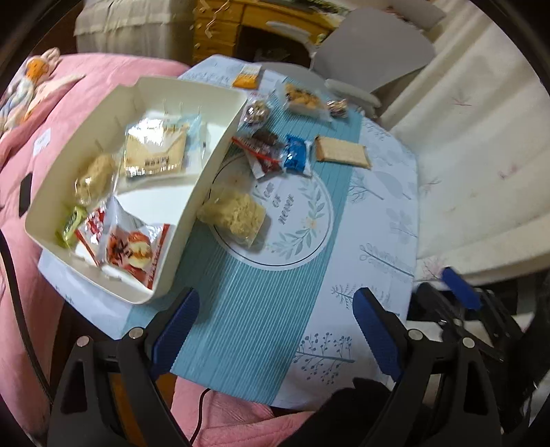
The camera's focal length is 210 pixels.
Which direction in the image, down or up, should the cracker pack be moved toward the red-and-white packet at x=134, y=248?
Down.
What is the depth of the pale rice-crisp packet at x=233, y=214 relative to the wafer, as seen from the camera: closer or farther?
Closer.
Which side of the image would the red-and-white packet at x=134, y=248 move toward on its way to the red packet at x=258, y=154, the left or the right?
Right.
Which direction on screen, down or up, brings the wafer to the red-and-white packet at x=134, y=248?
Down.
Toward the red-and-white packet at x=134, y=248 in the image: is the red packet at x=258, y=154 moved up or down?
Down.
Which 3D move takes the cracker pack at x=154, y=151 to the pale rice-crisp packet at x=233, y=214, stated as camera left/right, up/down and forward/back distances? (Unit: inches)
Right by 5.2 inches, down by 4.0 inches, back by 0.3 inches.
